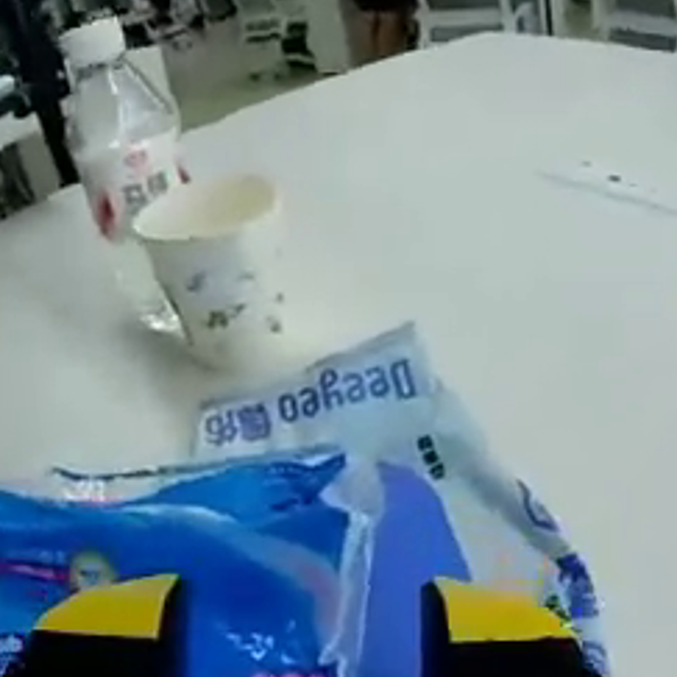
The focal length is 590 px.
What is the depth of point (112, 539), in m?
0.170
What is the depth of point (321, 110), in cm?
67.0
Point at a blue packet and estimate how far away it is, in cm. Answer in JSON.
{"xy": [266, 533], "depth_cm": 16.1}
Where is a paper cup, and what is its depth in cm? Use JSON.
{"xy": [229, 282], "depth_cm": 25.7}
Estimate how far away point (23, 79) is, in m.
0.632
